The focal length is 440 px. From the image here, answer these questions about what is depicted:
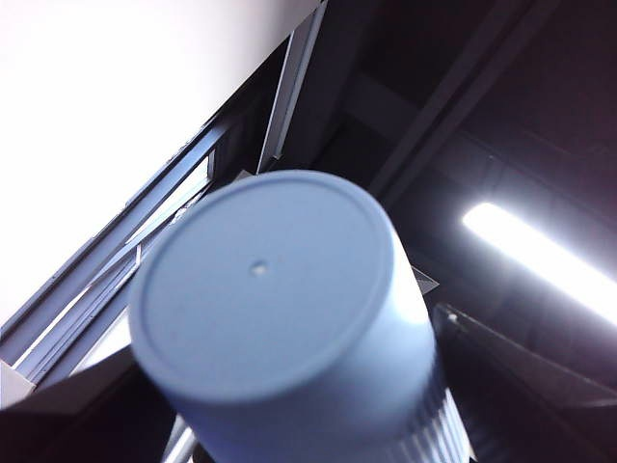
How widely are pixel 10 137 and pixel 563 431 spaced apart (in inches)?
42.22

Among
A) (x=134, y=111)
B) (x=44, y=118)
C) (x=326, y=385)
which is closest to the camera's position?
(x=326, y=385)

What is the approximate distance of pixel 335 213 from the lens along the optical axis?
0.308 ft

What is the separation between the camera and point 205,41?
1.277 m

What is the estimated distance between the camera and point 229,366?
77 mm

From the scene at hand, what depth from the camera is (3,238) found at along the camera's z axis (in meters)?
1.029

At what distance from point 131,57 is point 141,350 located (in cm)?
114.5

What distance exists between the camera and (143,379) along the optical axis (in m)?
0.098

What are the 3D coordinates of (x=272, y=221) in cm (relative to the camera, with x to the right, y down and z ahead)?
(-1.0, -0.2, 9.6)

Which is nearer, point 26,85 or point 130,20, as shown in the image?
point 26,85

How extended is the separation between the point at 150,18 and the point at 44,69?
0.287 metres

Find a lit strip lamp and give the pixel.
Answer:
(540, 261)

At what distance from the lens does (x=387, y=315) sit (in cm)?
8.1

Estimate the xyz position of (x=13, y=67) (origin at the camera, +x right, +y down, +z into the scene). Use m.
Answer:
(-0.557, -0.304, 0.805)

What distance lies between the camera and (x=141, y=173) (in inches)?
55.28

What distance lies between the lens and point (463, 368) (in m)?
0.113

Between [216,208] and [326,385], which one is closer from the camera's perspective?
[326,385]

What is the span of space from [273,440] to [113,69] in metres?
1.137
